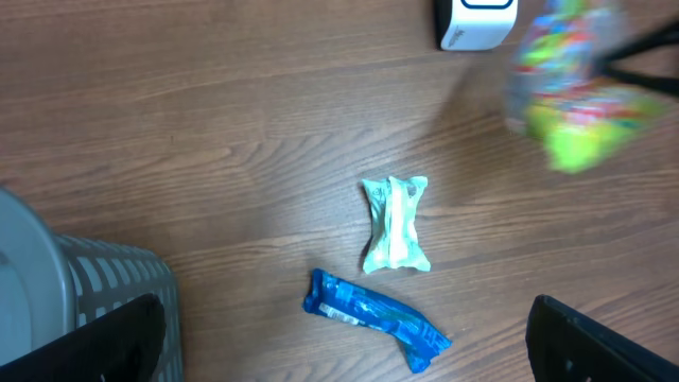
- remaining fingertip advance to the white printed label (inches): 9.0
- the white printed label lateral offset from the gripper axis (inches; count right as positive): -0.3
